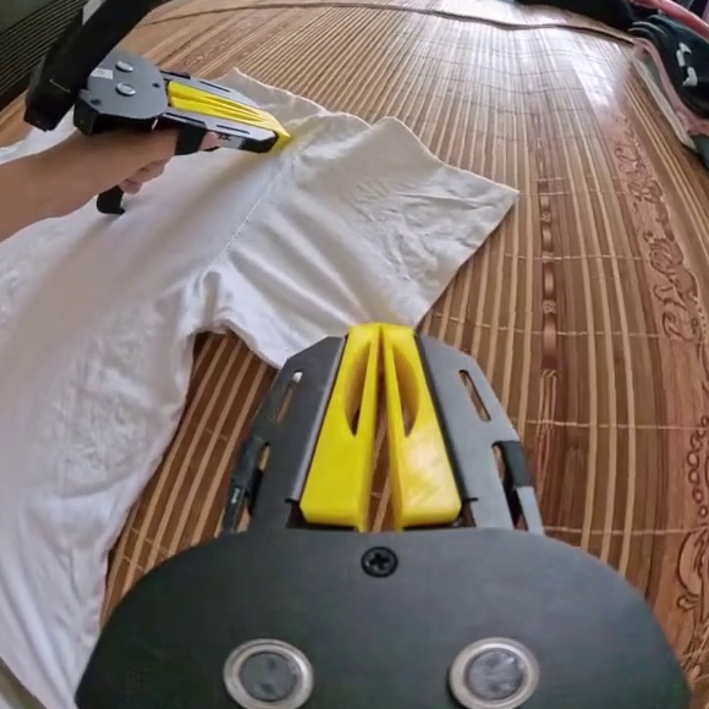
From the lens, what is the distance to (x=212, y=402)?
0.212 metres

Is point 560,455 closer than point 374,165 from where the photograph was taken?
Yes

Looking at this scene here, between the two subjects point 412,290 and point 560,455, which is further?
point 412,290

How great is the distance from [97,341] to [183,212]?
0.446 feet

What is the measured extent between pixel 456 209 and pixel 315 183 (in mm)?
125

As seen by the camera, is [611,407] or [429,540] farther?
[611,407]

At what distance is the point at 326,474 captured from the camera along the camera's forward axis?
7.2 cm

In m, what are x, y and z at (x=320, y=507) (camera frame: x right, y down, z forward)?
(-0.007, 0.031, 0.066)

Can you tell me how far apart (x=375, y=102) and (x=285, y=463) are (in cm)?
40.6

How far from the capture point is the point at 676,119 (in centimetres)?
25.4

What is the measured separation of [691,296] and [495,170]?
0.686ft

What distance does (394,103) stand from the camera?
326mm

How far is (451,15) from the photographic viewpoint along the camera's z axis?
0.472m

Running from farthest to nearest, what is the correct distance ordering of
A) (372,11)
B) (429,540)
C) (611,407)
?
1. (372,11)
2. (611,407)
3. (429,540)

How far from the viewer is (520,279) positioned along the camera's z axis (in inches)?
8.90

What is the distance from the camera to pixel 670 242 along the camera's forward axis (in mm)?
205

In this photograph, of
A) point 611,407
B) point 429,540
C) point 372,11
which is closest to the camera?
point 429,540

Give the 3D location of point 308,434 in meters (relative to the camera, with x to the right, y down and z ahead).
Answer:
(-0.011, 0.019, 0.080)

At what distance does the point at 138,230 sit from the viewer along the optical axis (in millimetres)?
272

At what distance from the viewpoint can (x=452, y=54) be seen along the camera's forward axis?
0.384 m

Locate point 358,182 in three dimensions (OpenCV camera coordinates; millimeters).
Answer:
(2, -149, 276)

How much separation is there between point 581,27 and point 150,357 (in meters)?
0.922

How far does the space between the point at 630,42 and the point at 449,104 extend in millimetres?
558
